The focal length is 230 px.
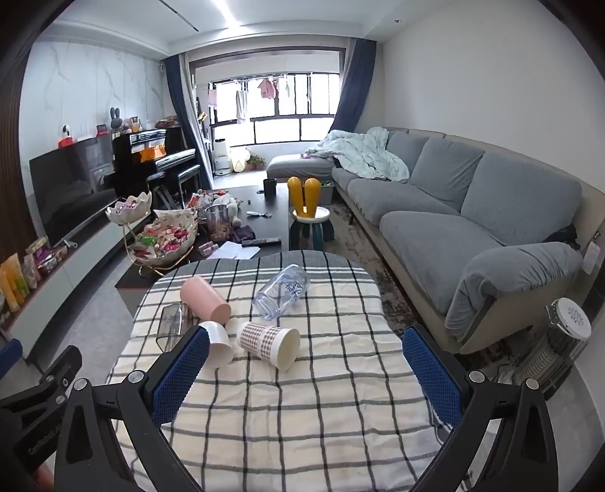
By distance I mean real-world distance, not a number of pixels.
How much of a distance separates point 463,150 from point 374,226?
0.905 meters

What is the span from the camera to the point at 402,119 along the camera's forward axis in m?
2.329

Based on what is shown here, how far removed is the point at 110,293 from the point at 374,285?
173.0 centimetres

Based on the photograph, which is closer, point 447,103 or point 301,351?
point 301,351

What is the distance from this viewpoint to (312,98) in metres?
3.759

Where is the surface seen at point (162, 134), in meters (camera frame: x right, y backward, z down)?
(-1.903, -2.341, -1.680)

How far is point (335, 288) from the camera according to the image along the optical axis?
533 mm

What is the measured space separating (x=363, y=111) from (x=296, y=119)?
167.7 centimetres

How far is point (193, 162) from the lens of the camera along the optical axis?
2853 millimetres

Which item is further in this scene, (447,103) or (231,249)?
(447,103)

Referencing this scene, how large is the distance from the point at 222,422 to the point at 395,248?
0.990 meters

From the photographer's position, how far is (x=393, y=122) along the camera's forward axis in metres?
2.577

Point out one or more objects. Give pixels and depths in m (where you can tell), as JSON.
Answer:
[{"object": "clear printed tumbler", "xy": [282, 291]}, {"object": "grey sectional sofa", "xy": [446, 212]}, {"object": "checked paper cup", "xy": [269, 343], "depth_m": 0.338}]

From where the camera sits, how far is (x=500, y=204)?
2.897ft

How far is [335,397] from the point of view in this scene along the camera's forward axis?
0.312 m

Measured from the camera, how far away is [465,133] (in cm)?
136.1

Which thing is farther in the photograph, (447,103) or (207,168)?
(207,168)

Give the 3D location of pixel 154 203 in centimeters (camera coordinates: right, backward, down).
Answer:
(-160.6, -204.8, -60.8)
